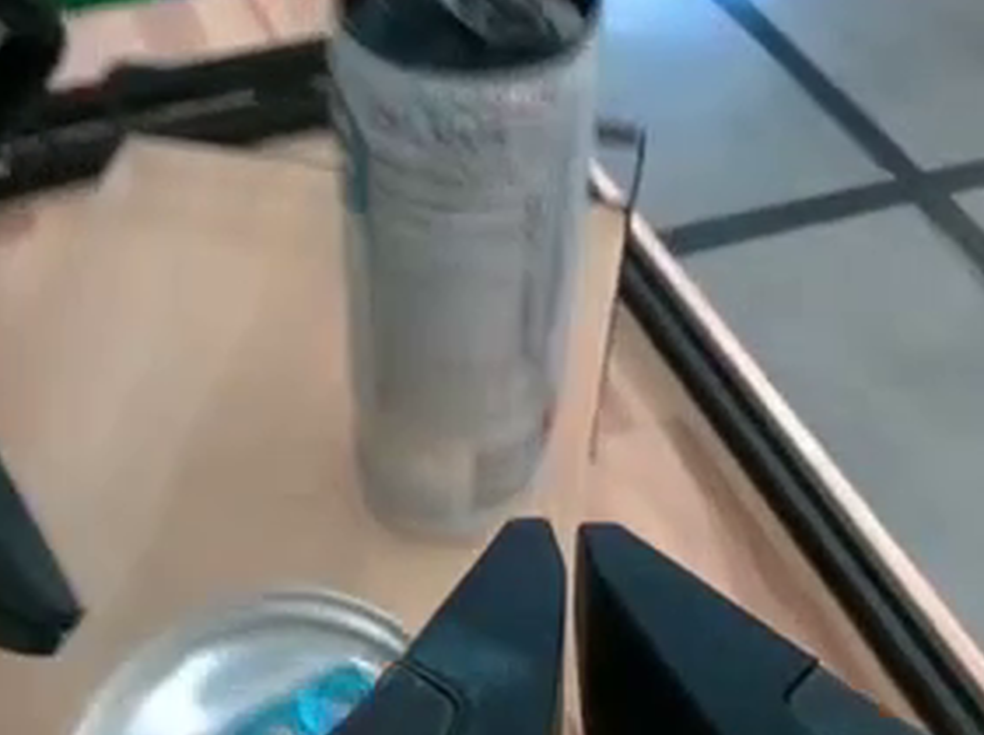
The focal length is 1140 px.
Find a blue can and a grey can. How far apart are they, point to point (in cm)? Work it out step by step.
Blue can: at (211, 691), depth ≈ 14.9 cm
Grey can: at (470, 225), depth ≈ 23.4 cm
Offset across the image ≈ 8.0 cm
Depth offset = 23.4 − 14.9 = 8.5 cm
Total distance = √(offset across the image² + depth offset²) = √(8.0² + 8.5²) = 11.7 cm
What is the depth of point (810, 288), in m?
1.890
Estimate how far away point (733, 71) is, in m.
2.344
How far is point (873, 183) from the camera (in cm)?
209.3
